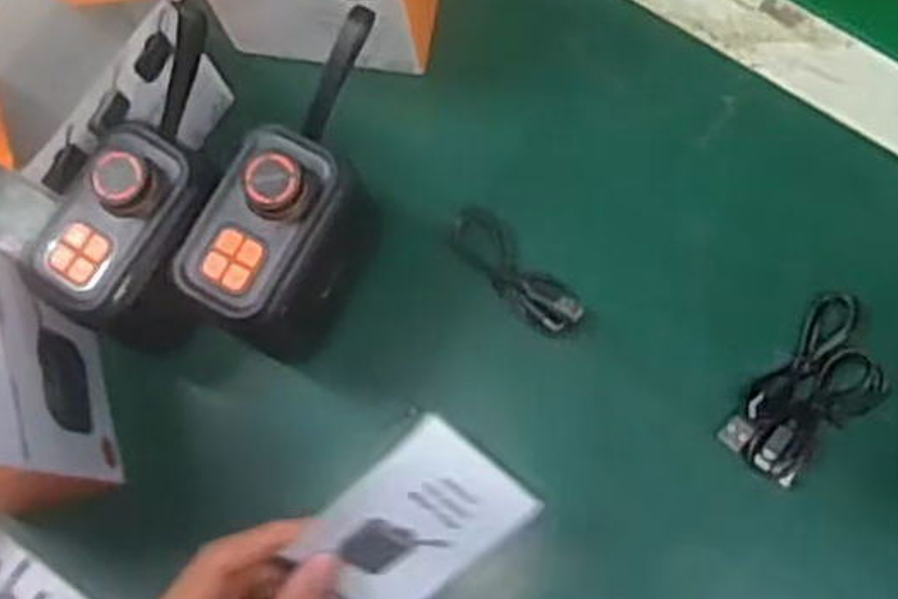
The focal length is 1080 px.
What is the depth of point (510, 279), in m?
0.51
